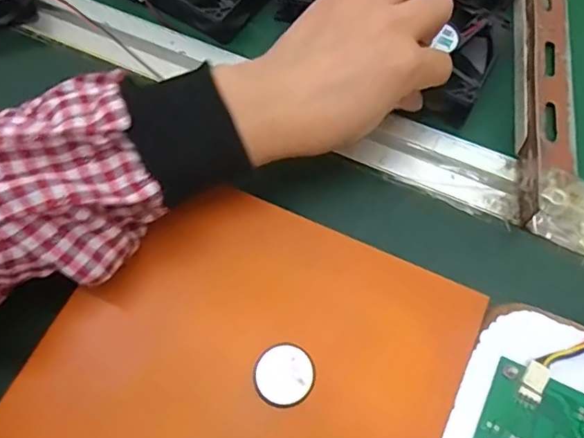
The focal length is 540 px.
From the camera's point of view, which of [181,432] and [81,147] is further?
[181,432]

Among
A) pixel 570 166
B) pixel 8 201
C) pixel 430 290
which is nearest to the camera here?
pixel 8 201

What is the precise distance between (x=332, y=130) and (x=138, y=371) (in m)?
0.16

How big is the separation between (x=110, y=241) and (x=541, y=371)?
0.719ft

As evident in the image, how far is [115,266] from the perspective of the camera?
278 mm

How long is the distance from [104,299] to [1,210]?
76 mm

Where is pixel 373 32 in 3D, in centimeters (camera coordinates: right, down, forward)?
(4.2, -9.6, 27.3)

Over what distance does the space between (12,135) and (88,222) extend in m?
0.05

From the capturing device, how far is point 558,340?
0.893ft

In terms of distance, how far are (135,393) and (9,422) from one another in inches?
2.29

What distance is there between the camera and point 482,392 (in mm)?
269

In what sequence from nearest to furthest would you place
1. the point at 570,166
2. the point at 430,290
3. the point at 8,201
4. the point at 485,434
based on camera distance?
the point at 8,201 < the point at 485,434 < the point at 430,290 < the point at 570,166

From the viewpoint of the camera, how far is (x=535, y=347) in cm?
27.2

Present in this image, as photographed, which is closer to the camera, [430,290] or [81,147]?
[81,147]

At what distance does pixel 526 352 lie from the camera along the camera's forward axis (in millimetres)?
271

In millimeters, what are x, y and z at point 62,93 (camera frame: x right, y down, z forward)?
(-108, -60, 261)

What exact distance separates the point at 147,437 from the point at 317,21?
231mm

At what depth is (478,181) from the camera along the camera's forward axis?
1.084ft

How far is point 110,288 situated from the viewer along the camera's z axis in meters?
0.29

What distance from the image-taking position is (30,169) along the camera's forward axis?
24.4cm

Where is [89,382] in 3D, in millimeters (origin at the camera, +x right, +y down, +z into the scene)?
(-101, 82, 286)

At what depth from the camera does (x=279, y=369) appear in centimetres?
27.4

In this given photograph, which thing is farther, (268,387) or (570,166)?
(570,166)
